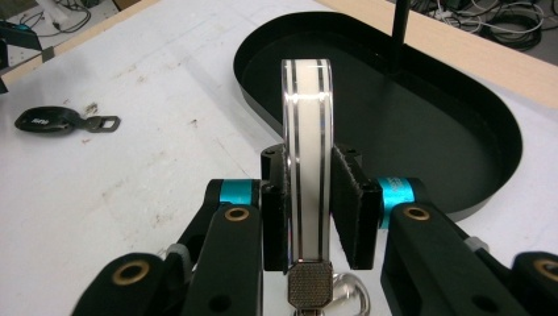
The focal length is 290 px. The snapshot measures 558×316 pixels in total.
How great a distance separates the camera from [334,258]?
218 mm

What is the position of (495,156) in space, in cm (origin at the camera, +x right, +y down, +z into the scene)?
(18.2, -0.1, 23.8)

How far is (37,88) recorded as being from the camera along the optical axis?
0.42 m

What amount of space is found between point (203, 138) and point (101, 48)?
0.29 meters

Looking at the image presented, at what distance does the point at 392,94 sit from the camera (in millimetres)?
292

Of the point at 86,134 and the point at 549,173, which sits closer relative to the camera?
the point at 549,173

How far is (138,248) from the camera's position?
251mm

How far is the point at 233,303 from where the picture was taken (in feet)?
0.15

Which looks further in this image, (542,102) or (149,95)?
(149,95)

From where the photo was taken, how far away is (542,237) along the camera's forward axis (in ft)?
0.66

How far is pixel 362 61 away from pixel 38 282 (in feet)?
1.26

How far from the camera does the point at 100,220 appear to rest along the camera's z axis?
0.27 m

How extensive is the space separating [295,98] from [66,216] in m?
0.30

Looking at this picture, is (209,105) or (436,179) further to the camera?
(209,105)

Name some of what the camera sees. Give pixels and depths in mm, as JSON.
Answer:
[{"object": "white key fob", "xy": [305, 152], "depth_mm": 89}]

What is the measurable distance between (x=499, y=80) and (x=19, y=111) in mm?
606

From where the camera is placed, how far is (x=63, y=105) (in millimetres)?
384

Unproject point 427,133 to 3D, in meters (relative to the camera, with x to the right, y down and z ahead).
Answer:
(0.136, -0.022, 0.261)
